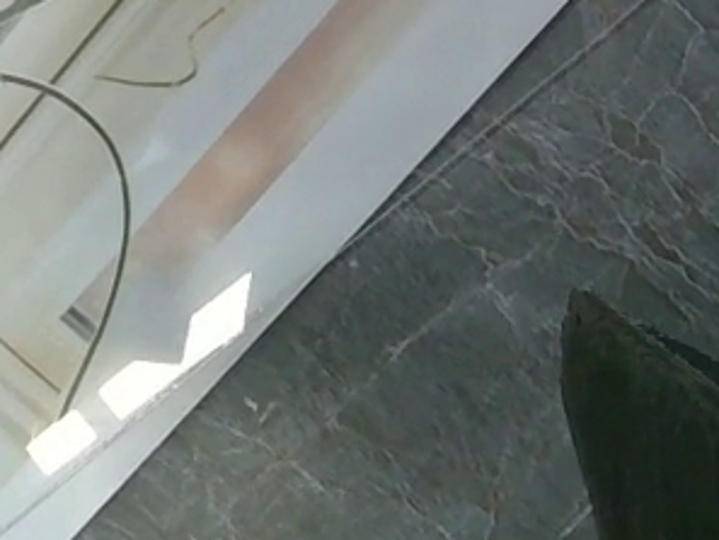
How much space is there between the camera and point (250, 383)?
0.19m

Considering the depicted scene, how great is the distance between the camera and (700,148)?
0.17 meters

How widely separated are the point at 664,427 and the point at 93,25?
0.368 ft

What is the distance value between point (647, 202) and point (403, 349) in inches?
1.89

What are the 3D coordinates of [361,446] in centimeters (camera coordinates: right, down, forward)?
(0.0, 3.1, 19.0)

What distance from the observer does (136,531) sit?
0.20 metres

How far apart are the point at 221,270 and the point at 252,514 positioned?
0.05 meters

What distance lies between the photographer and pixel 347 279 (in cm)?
18.4

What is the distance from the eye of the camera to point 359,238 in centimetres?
18.2

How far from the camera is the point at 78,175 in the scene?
0.18 m

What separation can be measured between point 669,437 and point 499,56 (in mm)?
78

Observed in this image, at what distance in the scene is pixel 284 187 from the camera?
0.18 metres

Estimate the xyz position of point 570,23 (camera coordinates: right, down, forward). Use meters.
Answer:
(0.034, -0.041, 0.172)

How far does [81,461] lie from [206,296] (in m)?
0.04

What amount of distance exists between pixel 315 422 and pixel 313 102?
0.06 meters

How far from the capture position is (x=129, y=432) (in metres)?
0.19

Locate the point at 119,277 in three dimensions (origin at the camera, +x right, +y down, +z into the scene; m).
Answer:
(-0.043, 0.001, 0.183)

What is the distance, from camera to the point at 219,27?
0.17 m
